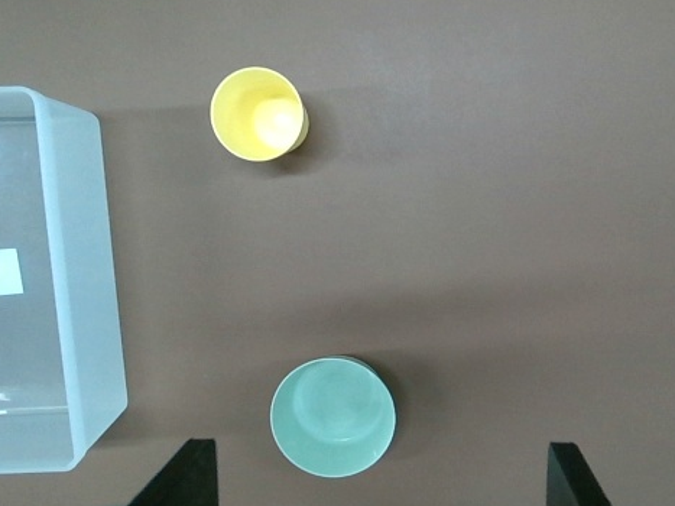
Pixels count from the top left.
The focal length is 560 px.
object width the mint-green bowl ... 12.2 cm
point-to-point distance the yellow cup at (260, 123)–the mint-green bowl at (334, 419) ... 30.8 cm
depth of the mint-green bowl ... 57.9 cm
